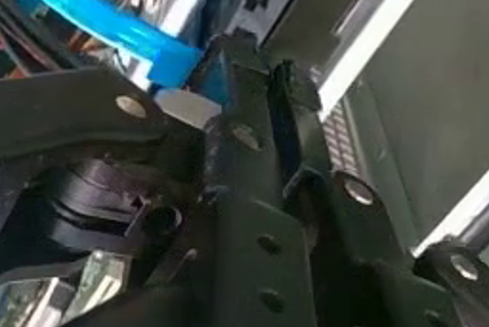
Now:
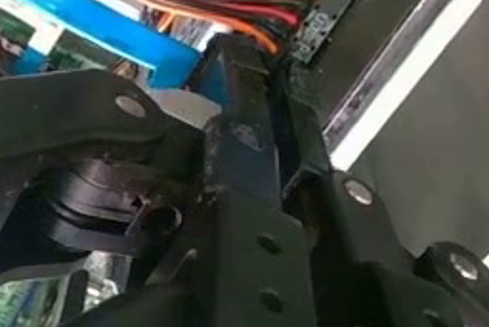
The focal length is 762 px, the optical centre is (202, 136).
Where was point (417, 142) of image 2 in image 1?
[424, 73]
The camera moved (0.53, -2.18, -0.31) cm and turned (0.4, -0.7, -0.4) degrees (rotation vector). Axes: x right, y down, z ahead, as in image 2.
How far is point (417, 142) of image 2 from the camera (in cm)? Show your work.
Same point in image 1: (424, 73)
Lens distortion: small
With the camera's turn undone = (424, 73) rotated by (-0.4, 0.7, 0.4) degrees = (434, 80)
Shift in y = 80 - 142 = -62 px
Pixels from centre = 80 - 136 = -56 px
Depth = (focal length * move down - pixels from centre * move ahead) / shift = (762 * (-2.18) - (-56) * (-0.31)) / (-62) = (-1661.16 - 17.36) / (-62) = -1678.52 / (-62) = 27.1 cm
